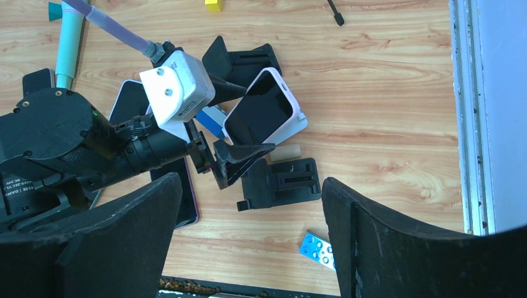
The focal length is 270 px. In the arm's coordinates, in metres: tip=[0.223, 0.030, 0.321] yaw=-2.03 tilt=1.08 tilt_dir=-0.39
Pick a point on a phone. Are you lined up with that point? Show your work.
Phone: pixel (260, 122)
Where the gripper would land if lowered straight down: (280, 192)
Gap right in the image: about -0.023 m
Gap up in the image: about 0.096 m
Image right, in the arm's axes = (cos(yaw), sin(yaw)) = (cos(-2.03), sin(-2.03)) = (-0.443, -0.896)
Image up, in the arm's axes = (-sin(yaw), cos(yaw)) = (0.896, -0.443)
Move = gap right * image right + gap up * image up = -0.023 * (-0.443, -0.896) + 0.096 * (0.896, -0.443) = (0.096, -0.022) m
Target = tip + move = (0.223, 0.030) + (0.096, -0.022) = (0.319, 0.008) m
Distance to move = sqrt(0.096^2 + (-0.022)^2) = 0.098 m
Lined up (within 0.02 m)? 0.098 >= 0.02, so no
